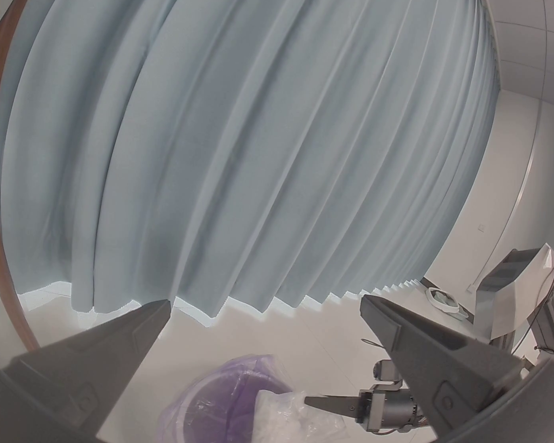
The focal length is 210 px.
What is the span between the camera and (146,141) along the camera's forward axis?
33.7 centimetres

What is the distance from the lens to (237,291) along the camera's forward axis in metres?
0.794

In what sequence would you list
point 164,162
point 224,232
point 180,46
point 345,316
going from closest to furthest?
1. point 180,46
2. point 164,162
3. point 224,232
4. point 345,316

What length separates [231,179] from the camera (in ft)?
1.780

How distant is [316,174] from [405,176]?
2.004 feet

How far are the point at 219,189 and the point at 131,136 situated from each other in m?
0.278

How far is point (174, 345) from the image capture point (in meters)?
0.523

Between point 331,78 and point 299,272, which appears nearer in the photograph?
point 331,78

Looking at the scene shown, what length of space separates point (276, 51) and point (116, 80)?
397 millimetres

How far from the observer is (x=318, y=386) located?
0.610 m

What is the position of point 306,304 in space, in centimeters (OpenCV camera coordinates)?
(15.7, 42.7, 103.2)

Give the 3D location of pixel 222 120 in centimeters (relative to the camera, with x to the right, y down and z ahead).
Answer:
(-10.8, -20.2, 37.3)

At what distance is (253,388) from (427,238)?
1884 millimetres

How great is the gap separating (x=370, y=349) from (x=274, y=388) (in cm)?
78.5

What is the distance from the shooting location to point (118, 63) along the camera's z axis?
22.3 centimetres

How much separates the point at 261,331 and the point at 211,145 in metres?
0.686

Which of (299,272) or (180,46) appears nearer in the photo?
(180,46)

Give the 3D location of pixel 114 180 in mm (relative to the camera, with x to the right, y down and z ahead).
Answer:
(-316, -74, 323)

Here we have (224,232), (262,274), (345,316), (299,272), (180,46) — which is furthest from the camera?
(345,316)

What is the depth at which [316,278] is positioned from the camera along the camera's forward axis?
0.855m

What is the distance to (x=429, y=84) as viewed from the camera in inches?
26.96

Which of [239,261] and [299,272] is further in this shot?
[299,272]

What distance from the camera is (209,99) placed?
383mm
